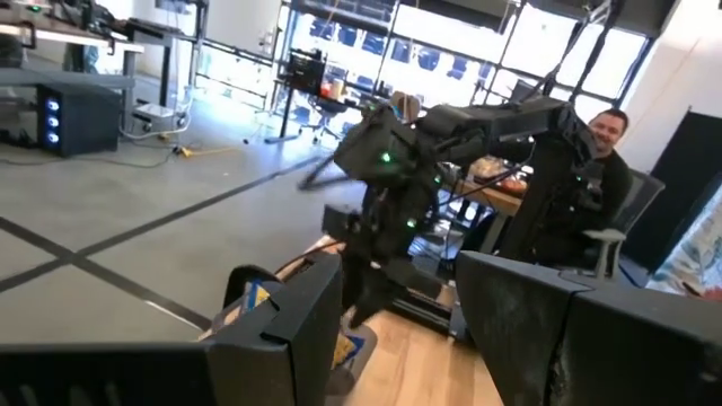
### In the direction the gripper is pointing, how far off is the blue-banded packet near (350, 343), in mm? Just the number.
306

### does the gripper need to shift left to line up with the blue-banded packet near (350, 343)
True or false?
True.

### Given the wrist camera frame, should the end effector be moved up or down to point directly at the blue-banded packet near (350, 343)?
down

